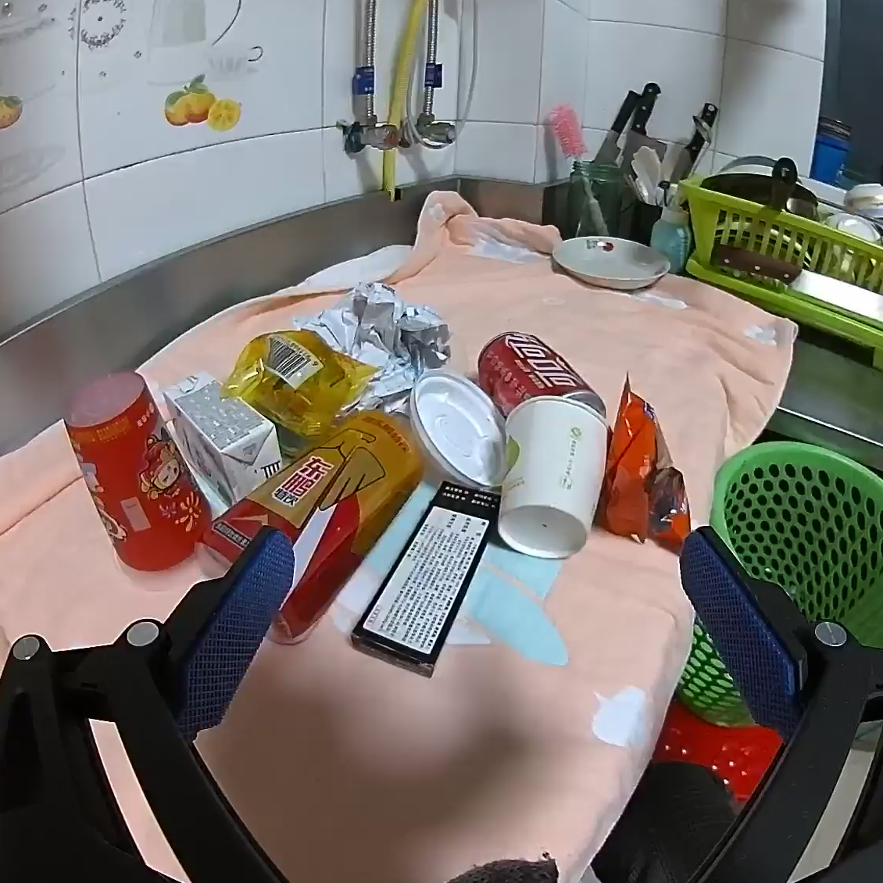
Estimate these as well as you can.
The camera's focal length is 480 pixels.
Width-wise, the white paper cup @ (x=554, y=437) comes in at 2.2 inches.
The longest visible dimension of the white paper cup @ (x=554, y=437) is 4.0 inches.
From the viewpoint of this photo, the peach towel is 6.5 inches away.
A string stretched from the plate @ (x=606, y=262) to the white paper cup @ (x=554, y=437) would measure 21.2 inches.
